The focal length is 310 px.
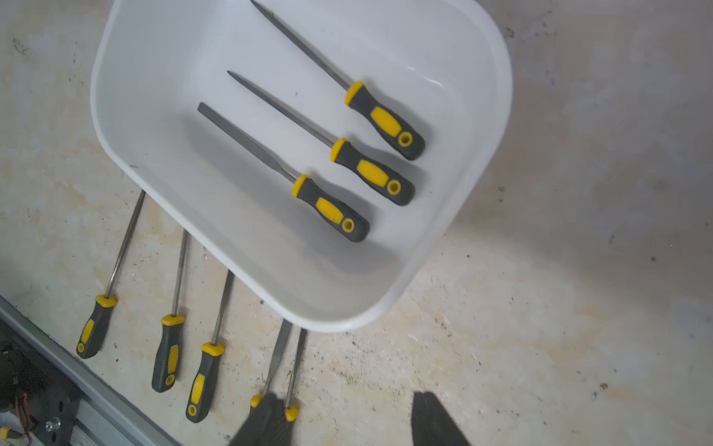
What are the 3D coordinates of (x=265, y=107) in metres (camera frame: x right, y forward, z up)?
(-0.069, 0.233, 0.082)

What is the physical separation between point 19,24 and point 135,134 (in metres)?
0.293

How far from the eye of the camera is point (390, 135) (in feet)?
0.614

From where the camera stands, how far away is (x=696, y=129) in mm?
155

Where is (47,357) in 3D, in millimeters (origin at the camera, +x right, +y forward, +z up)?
(-334, 332, -135)

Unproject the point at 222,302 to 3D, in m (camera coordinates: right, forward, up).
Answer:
(-0.109, 0.252, -0.059)

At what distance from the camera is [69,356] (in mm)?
329

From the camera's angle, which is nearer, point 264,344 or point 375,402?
point 375,402

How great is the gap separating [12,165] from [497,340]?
529 millimetres

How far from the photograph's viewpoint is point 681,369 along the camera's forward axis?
162mm

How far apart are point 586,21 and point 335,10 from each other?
0.148m

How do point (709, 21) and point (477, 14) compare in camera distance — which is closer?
point (477, 14)

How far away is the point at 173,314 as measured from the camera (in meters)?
0.266

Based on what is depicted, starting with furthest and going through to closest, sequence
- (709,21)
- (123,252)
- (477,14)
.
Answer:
(123,252), (709,21), (477,14)

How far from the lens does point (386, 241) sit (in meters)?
0.203

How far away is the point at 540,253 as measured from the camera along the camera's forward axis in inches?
7.06

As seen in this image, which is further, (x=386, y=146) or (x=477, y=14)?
(x=386, y=146)

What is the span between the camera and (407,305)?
0.205 meters

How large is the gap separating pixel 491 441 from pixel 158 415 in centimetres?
28.1

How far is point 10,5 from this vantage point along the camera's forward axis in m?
0.343

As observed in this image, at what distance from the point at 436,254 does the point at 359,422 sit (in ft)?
0.401

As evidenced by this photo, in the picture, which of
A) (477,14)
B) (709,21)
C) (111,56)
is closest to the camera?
(477,14)

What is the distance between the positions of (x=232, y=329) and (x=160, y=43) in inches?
8.23
